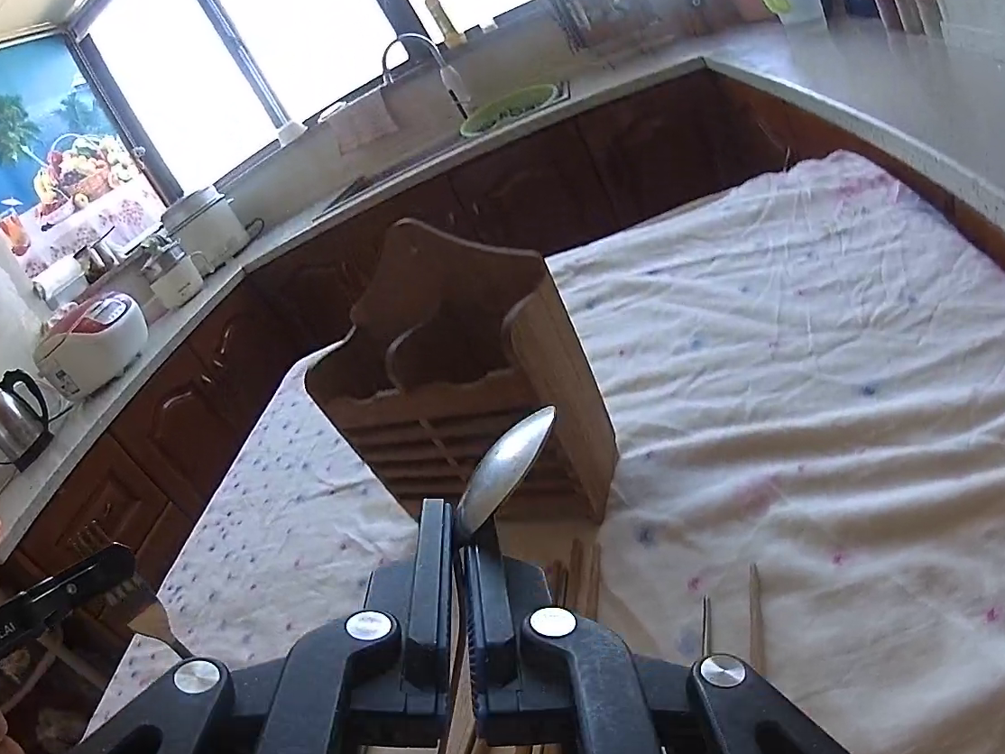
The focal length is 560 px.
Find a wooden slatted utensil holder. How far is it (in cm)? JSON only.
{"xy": [460, 340], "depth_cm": 32.1}
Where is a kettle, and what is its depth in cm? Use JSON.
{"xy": [19, 426], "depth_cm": 112.7}
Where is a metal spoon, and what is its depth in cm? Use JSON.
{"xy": [510, 458], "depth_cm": 10.8}
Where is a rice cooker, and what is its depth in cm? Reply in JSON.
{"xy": [88, 344], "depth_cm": 117.3}
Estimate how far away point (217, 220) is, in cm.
187.6
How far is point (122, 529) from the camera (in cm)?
103.0
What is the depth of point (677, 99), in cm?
111.0
